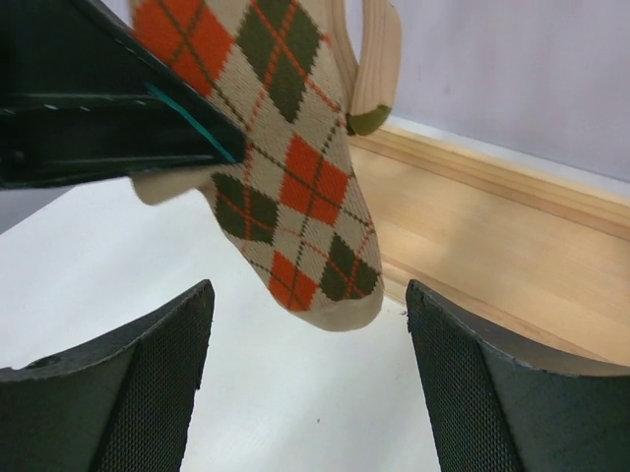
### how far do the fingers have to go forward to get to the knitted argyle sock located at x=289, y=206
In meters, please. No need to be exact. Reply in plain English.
The remaining forward travel before the fingers are even with the knitted argyle sock located at x=289, y=206 is 0.05 m.

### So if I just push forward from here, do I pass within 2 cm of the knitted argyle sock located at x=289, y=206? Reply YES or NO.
YES

